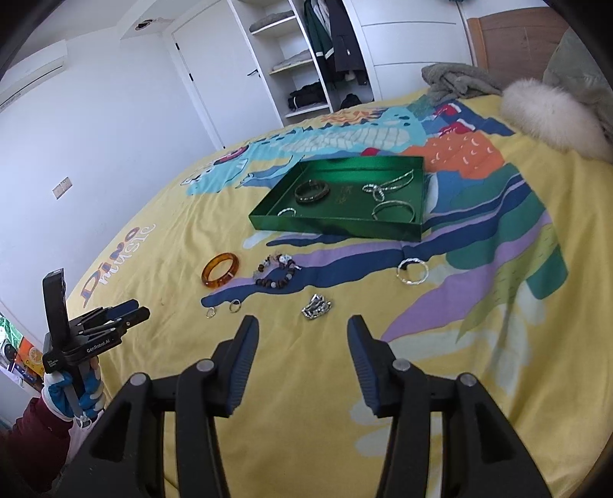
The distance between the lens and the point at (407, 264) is 11 in.
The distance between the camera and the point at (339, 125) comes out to 32 in.
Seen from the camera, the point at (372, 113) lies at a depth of 33 in.
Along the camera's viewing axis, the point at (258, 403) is 8 in out.
